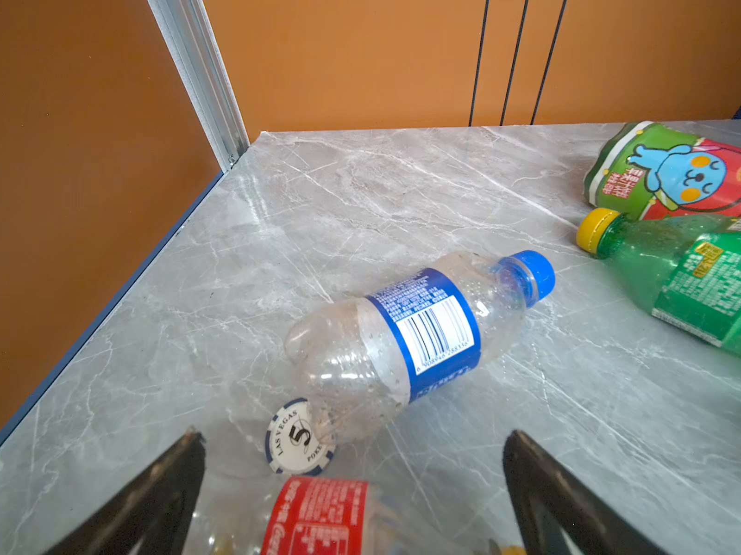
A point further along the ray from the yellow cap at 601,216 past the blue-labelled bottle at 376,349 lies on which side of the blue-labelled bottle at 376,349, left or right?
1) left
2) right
1)
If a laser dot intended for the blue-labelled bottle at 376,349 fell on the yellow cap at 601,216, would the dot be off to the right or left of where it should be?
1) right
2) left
1)
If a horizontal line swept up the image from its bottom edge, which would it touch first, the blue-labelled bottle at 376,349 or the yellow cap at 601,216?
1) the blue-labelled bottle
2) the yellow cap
1)
